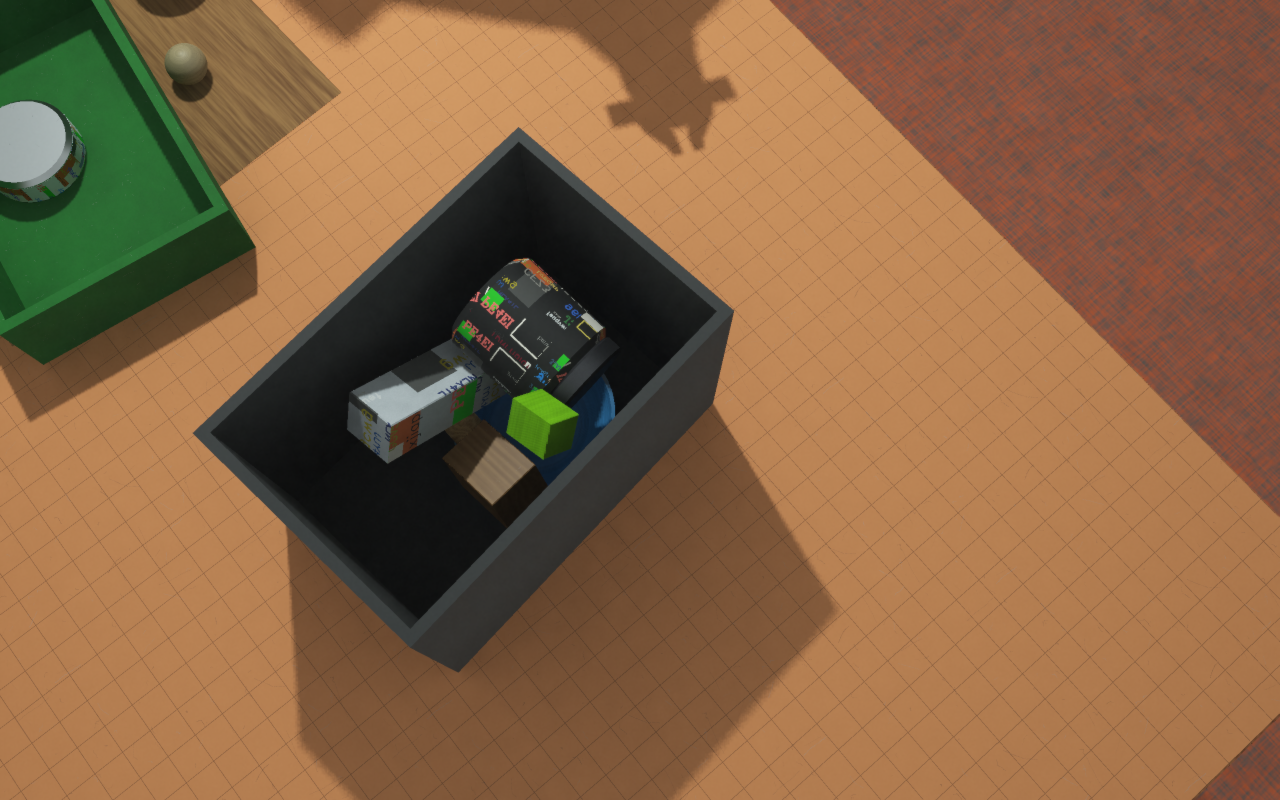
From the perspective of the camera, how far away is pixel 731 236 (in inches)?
42.18

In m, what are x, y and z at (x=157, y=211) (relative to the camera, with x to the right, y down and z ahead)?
(-0.420, -0.164, 1.071)

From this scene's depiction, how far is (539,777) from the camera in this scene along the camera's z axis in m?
0.943

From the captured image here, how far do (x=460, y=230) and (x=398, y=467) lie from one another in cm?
22.9

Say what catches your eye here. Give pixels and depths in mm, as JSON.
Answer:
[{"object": "can", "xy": [38, 151], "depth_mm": 1048}, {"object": "jar", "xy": [533, 335], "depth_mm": 853}]

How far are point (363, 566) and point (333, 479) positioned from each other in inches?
3.27

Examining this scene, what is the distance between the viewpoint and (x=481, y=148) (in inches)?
43.06

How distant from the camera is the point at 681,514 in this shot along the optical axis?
100.2 cm

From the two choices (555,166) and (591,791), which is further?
(591,791)

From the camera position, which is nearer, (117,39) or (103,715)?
(103,715)

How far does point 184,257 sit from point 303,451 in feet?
0.699

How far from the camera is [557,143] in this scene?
1.096 meters

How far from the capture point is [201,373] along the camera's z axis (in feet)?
3.389

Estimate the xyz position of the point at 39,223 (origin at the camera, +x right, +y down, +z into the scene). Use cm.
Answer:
(-52.0, -15.3, 106.7)

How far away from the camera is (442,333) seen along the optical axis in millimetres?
992

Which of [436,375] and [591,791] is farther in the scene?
[591,791]

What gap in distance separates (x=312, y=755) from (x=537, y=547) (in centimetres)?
26.5

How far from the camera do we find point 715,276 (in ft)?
3.480
